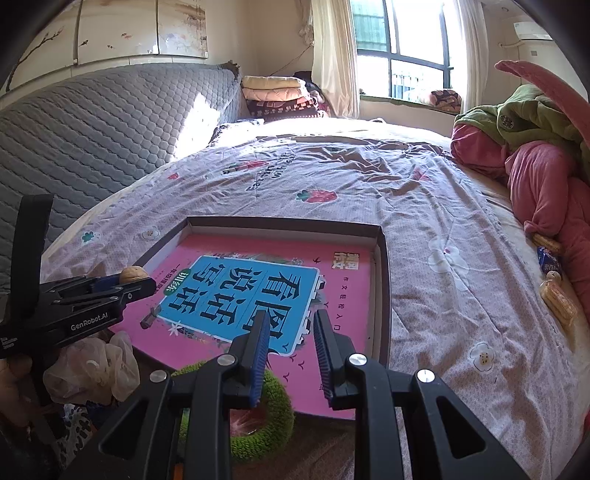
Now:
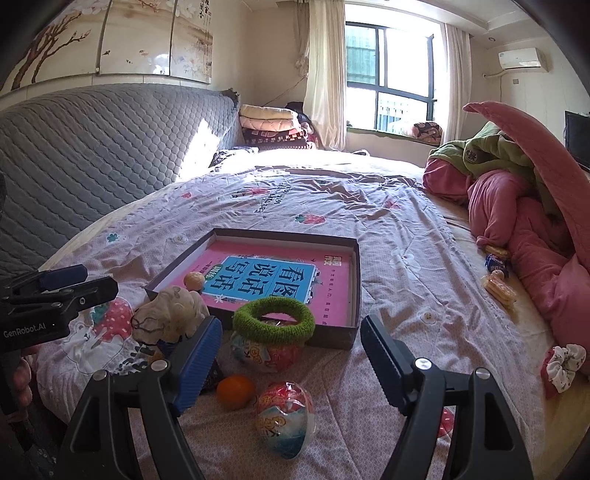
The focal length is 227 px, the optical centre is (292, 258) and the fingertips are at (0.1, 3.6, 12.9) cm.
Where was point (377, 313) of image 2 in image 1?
[412, 362]
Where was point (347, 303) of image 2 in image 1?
[365, 340]
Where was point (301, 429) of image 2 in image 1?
out of view
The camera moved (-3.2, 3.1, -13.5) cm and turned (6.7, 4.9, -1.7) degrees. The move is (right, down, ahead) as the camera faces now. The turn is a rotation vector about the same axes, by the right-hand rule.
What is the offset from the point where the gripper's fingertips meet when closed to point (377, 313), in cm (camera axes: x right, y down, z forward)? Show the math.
Match in image 1: (412, 362)
Lens distortion: too large to triangulate
Estimated depth ≈ 28.0 cm
Right of the camera ≈ 11.2 cm
Down from the camera ≈ 7.3 cm
From the fingertips = (right, down, depth) - fingertips = (11.2, 7.3, 28.0) - (0.1, 3.6, 12.9) = (11.1, 3.7, 15.1) cm
Would closing now pinch that exact spot? no
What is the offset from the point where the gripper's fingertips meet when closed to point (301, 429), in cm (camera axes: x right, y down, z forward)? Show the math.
Match in image 1: out of view, so can't triangulate
Estimated depth ≈ 13.8 cm
Right of the camera ≈ 0.7 cm
Down from the camera ≈ 13.1 cm
From the fingertips = (right, down, depth) - fingertips = (0.7, 13.1, 13.8) - (0.1, 3.6, 12.9) = (0.6, 9.5, 0.9) cm
Would closing now pinch that exact spot? no
